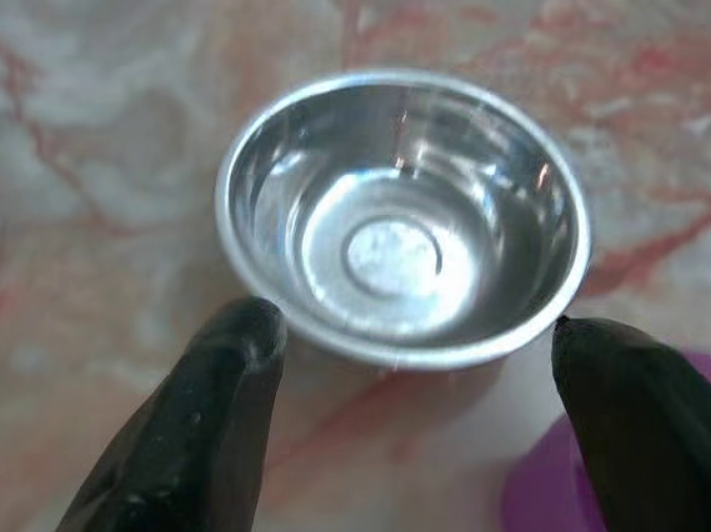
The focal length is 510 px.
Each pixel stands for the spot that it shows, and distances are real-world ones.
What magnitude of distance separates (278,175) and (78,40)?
0.654 ft

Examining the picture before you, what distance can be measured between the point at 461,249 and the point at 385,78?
89 millimetres

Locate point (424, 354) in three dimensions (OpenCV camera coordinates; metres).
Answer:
(0.023, 0.030, 0.172)

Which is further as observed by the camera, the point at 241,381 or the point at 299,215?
the point at 299,215

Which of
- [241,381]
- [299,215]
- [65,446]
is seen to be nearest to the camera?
[241,381]

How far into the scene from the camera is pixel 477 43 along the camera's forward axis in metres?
0.353

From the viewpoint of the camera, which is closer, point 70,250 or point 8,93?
point 70,250

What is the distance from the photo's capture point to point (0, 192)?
0.835ft

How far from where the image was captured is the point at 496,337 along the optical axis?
0.174 meters

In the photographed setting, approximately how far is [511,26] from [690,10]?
162 millimetres

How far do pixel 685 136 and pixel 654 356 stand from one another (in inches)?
12.15

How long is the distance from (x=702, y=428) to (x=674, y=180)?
0.283m

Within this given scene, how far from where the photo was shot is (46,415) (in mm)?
198

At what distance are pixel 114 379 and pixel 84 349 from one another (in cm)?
2.0

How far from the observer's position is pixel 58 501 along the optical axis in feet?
0.597

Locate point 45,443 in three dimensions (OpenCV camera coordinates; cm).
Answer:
(-11.7, 6.7, 19.2)

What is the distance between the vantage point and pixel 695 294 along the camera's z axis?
0.250 metres

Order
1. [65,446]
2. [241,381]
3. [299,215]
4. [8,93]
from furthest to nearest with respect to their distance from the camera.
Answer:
[8,93]
[299,215]
[65,446]
[241,381]

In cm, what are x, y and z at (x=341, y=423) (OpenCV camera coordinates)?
(-0.6, 6.4, 20.3)

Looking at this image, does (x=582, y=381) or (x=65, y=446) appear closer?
(x=582, y=381)

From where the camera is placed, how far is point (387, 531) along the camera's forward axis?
18.3cm

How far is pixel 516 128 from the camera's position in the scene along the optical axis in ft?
0.754

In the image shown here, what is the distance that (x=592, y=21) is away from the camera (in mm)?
379
